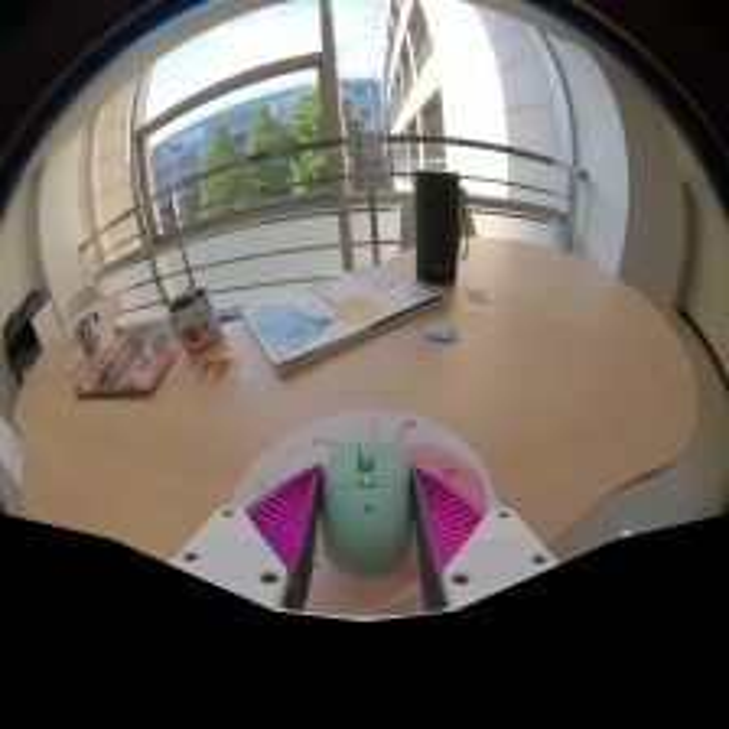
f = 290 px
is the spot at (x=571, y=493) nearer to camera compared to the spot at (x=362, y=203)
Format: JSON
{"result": true}
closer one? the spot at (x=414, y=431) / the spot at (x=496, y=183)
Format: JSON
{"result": "spot at (x=414, y=431)"}
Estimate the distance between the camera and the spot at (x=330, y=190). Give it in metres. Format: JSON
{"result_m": 1.42}
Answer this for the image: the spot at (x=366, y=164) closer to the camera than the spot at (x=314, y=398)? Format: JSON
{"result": false}
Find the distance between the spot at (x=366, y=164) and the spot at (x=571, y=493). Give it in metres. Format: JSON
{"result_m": 1.64}
